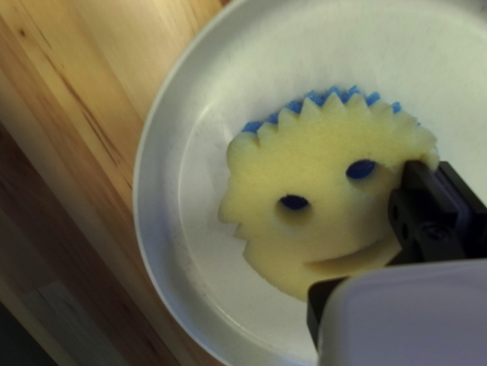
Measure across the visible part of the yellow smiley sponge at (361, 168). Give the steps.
Physical size ≈ 9.3 cm
Edge pixels: (245, 239), (427, 129)
Apparent size = √((427 - 245)² + (239 - 129)²) = 213 px
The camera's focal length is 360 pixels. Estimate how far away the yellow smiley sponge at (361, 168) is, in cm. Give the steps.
Distance = focal length · physical size / apparent size = 360 · 9.3 / 213 = 15.7 cm
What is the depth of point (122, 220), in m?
0.216
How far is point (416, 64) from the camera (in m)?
0.175
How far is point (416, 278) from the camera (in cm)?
7.7
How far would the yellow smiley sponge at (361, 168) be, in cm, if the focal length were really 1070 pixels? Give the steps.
Distance = focal length · physical size / apparent size = 1070 · 9.3 / 213 = 46.7 cm
